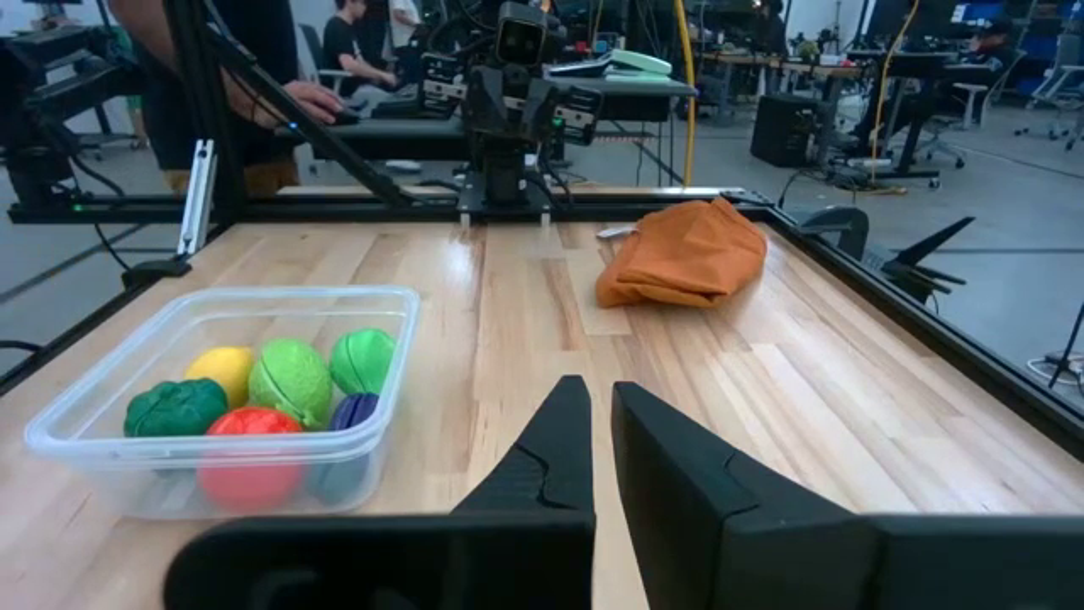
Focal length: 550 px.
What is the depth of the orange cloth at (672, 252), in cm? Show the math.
True size ≈ 16.5 cm
Edge pixels: (620, 252), (766, 252)
Apparent size = 766 - 620 = 146 px
Depth = focal length * true size / apparent size = 550 * 16.5 / 146 = 62.2 cm
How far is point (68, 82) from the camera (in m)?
0.70
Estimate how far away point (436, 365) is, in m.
0.44
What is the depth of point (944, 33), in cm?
361.7
